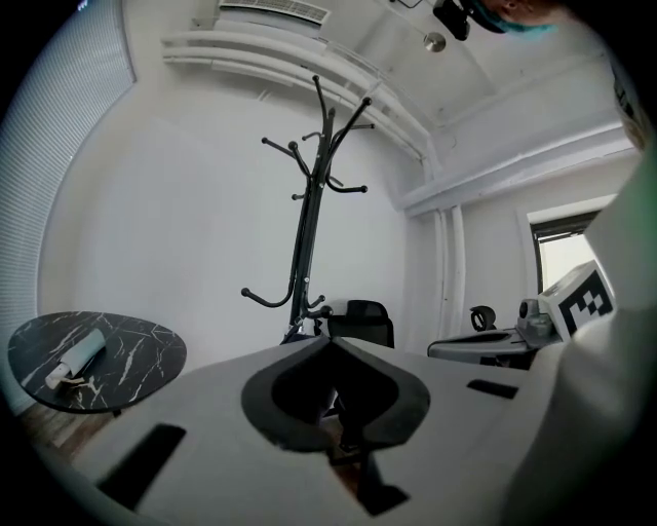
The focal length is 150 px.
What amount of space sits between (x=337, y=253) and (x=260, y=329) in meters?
0.73

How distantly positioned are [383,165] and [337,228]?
3.293 feet

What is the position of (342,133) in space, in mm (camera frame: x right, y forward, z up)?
(32, 326, 328)

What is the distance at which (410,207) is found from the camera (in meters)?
1.53

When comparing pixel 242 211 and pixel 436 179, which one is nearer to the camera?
pixel 242 211

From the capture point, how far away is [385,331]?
102.7 cm

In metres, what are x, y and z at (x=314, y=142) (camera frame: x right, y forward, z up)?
(-0.129, 1.137, 1.034)

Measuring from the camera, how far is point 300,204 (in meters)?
1.04

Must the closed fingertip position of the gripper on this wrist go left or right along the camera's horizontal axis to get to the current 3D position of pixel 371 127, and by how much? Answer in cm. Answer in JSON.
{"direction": "right", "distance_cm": 14.9}

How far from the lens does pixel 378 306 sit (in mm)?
1054

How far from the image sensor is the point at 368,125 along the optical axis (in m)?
0.46

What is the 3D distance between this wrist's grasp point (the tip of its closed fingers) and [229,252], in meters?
0.94

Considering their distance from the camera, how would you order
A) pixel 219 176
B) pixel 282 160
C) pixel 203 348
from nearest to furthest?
pixel 203 348, pixel 219 176, pixel 282 160

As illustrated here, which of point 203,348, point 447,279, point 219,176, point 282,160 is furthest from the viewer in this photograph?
point 447,279

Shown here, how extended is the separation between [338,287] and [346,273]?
121 millimetres

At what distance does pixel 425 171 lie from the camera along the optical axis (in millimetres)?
1473

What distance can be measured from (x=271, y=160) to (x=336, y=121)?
870mm

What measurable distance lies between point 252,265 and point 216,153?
833 mm

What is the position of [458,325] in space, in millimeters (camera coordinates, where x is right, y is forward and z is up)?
(1083, 1030, -532)

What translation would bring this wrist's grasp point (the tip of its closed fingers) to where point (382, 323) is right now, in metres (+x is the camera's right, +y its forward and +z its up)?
(0.368, 0.921, -0.382)

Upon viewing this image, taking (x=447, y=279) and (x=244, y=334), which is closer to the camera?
(x=244, y=334)

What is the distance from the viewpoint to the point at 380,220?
1.37 metres

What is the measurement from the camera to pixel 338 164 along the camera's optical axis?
1.22m

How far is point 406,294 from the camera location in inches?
57.25

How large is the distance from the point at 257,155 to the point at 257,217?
48.4 cm

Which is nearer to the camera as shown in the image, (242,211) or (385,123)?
(242,211)

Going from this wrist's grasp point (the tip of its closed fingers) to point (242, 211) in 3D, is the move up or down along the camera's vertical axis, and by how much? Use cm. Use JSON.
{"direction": "up", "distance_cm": 37.2}
